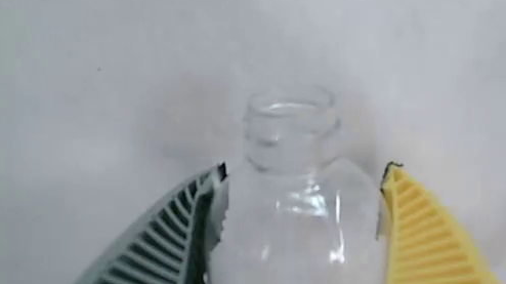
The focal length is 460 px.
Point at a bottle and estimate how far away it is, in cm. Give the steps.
Position in the image: (299, 256)
Edges: (224, 220), (385, 220)
Span in pixels = 385 − 224 = 161 px
Actual span ≈ 3.8 cm
Distance = focal length × actual span / span in pixels = 460 × 3.8 / 161 = 10.9 cm
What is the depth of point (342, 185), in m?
0.113
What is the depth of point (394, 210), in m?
0.109
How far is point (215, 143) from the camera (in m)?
0.135
